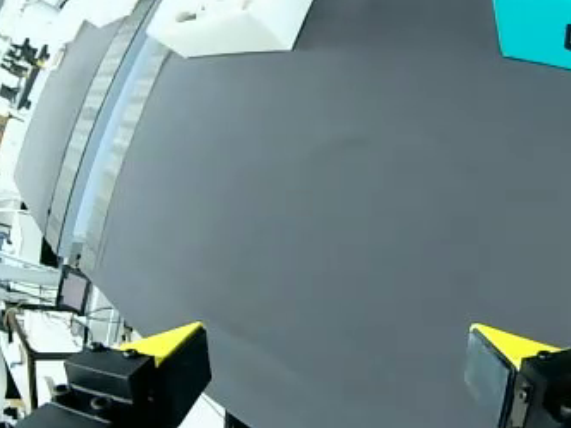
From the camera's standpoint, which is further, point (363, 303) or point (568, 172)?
point (363, 303)

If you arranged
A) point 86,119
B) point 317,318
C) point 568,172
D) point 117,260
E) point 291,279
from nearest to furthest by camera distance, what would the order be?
1. point 568,172
2. point 317,318
3. point 291,279
4. point 117,260
5. point 86,119

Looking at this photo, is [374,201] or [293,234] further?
[293,234]

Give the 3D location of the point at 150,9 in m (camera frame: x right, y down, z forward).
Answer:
(-0.554, -0.776, 1.175)

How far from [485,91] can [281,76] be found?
1.242 ft

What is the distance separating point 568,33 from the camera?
0.296 meters

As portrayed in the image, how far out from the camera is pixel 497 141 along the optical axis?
1.346ft

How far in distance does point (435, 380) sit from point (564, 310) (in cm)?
18.7

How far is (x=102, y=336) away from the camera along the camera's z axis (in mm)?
1900

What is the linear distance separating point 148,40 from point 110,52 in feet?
0.687

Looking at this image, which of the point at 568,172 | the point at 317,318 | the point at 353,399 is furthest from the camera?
the point at 317,318

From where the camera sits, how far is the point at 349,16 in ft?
1.949

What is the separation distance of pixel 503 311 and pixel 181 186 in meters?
0.646

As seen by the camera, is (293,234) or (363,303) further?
(293,234)

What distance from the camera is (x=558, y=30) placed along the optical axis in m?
0.303

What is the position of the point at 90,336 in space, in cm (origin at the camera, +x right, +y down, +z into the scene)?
(-114.5, 69.8, 178.5)

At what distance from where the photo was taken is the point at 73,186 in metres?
1.180

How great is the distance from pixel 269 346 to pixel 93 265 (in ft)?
2.195

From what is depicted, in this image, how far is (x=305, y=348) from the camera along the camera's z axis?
0.517 meters

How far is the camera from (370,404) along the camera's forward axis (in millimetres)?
442

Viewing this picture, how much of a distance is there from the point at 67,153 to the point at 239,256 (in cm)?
109.9

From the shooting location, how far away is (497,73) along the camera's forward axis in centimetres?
42.1

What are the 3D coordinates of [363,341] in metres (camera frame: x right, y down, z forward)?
(0.103, 0.176, 0.467)
